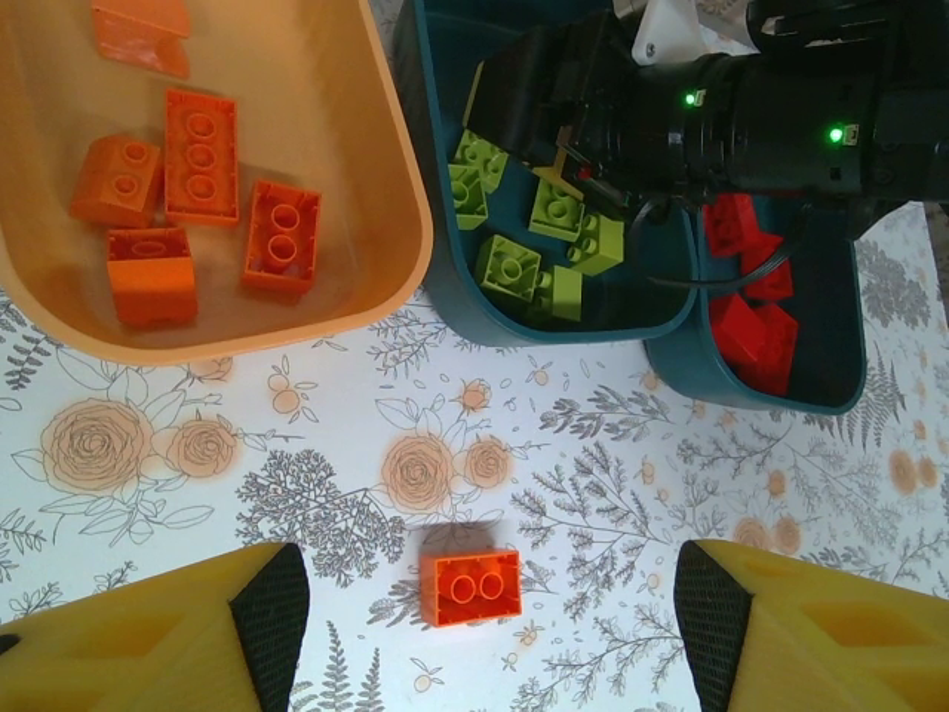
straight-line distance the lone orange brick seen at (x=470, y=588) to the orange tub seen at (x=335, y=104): 26.1 cm
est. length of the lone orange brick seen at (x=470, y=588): 5.2 cm
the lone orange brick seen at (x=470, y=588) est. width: 3.3 cm
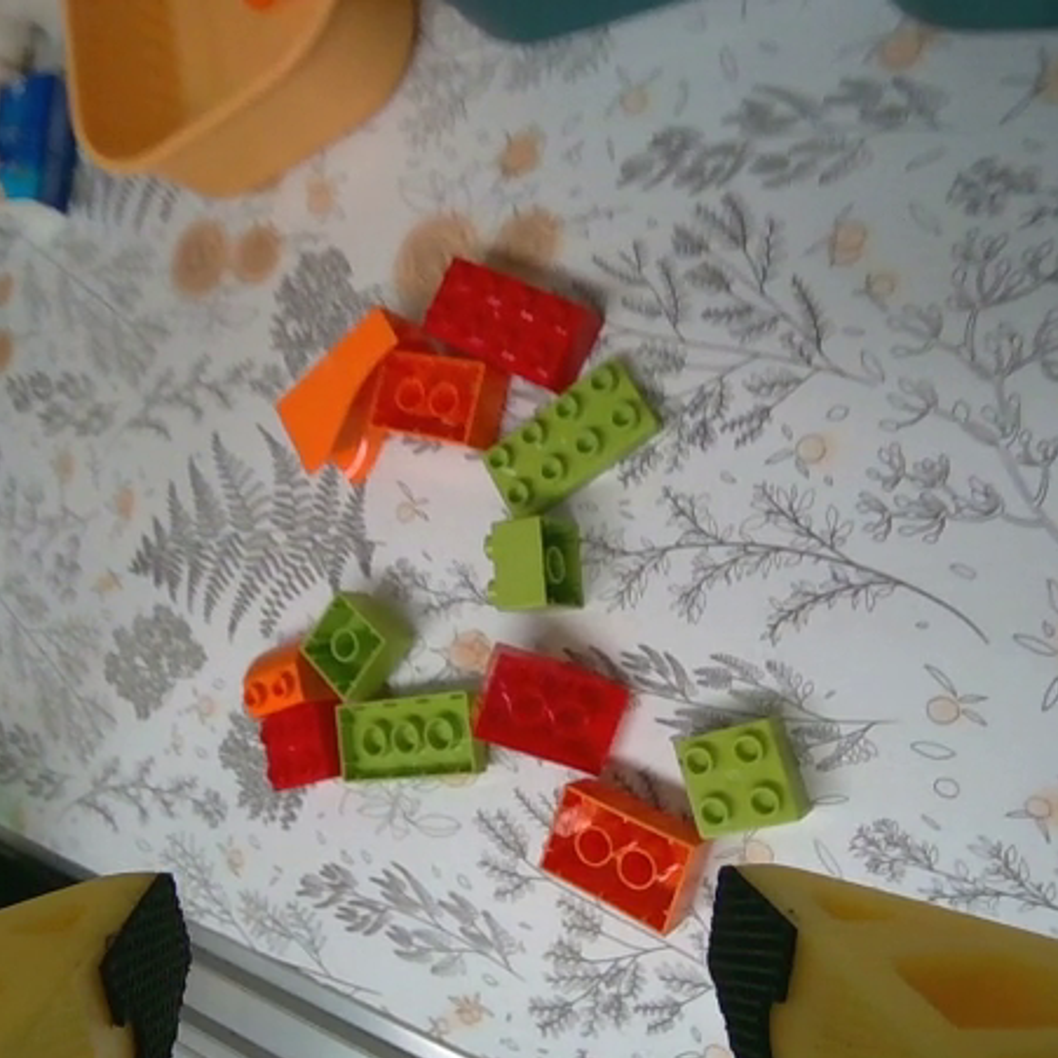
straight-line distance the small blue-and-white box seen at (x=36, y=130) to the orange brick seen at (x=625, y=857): 48.7 cm
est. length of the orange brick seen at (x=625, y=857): 5.1 cm
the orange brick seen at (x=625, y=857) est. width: 3.5 cm
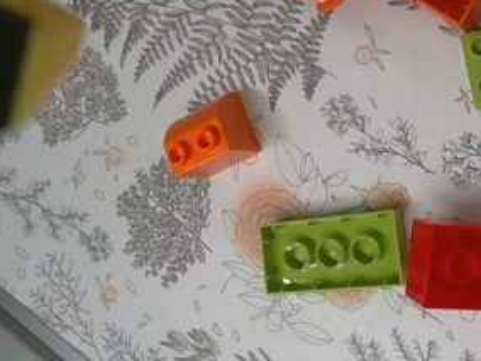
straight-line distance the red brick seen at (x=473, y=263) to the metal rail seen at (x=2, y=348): 27.5 cm
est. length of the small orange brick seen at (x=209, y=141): 4.3 cm
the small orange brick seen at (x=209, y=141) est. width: 2.9 cm
